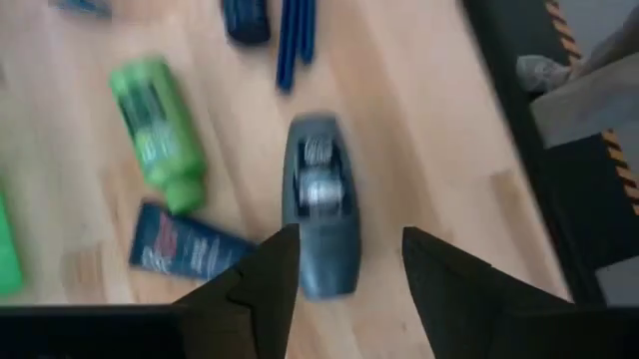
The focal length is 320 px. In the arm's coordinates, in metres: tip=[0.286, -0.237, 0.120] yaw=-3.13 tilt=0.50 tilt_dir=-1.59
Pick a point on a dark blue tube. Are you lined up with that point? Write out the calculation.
Dark blue tube: at (185, 244)
Spot straight below the gripper: (340, 235)
Offset right in the picture ≈ -0.096 m
Offset up in the picture ≈ -0.005 m
Picture right, in the arm's axes = (cos(yaw), sin(yaw)) = (cos(-3.13), sin(-3.13)) = (-1.000, -0.012)
Picture up, in the arm's axes = (-sin(yaw), cos(yaw)) = (0.012, -1.000)
Move = offset right × picture right + offset up × picture up = -0.096 × (-1.000, -0.012) + (-0.005) × (0.012, -1.000) = (0.096, 0.006) m
Target = tip + move = (0.286, -0.237) + (0.096, 0.006) = (0.382, -0.231) m
Distance to move = √(0.096² + 0.006²) = 0.096 m
Lined up (within 0.02 m)? 0.096 ≥ 0.02, so no
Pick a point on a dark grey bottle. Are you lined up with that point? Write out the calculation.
Dark grey bottle: at (319, 215)
Spot straight below the gripper: (340, 235)
Offset right in the picture ≈ -0.012 m
Offset up in the picture ≈ 0.011 m
Picture right, in the arm's axes = (cos(yaw), sin(yaw)) = (cos(-3.13), sin(-3.13)) = (-1.000, -0.012)
Picture up, in the arm's axes = (-sin(yaw), cos(yaw)) = (0.012, -1.000)
Move = offset right × picture right + offset up × picture up = -0.012 × (-1.000, -0.012) + 0.011 × (0.012, -1.000) = (0.012, -0.011) m
Target = tip + move = (0.286, -0.237) + (0.012, -0.011) = (0.298, -0.248) m
Distance to move = √(0.012² + (-0.011)²) = 0.016 m
Lined up (within 0.02 m)? 0.016 < 0.02, so yes
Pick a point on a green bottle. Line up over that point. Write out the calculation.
Green bottle: at (155, 130)
Spot straight below the gripper: (340, 235)
Offset right in the picture ≈ -0.112 m
Offset up in the picture ≈ 0.065 m
Picture right, in the arm's axes = (cos(yaw), sin(yaw)) = (cos(-3.13), sin(-3.13)) = (-1.000, -0.012)
Picture up, in the arm's axes = (-sin(yaw), cos(yaw)) = (0.012, -1.000)
Move = offset right × picture right + offset up × picture up = -0.112 × (-1.000, -0.012) + 0.065 × (0.012, -1.000) = (0.113, -0.064) m
Target = tip + move = (0.286, -0.237) + (0.113, -0.064) = (0.399, -0.301) m
Distance to move = √(0.113² + (-0.064)²) = 0.130 m
Already lined up (within 0.02 m)? 0.130 ≥ 0.02, so no
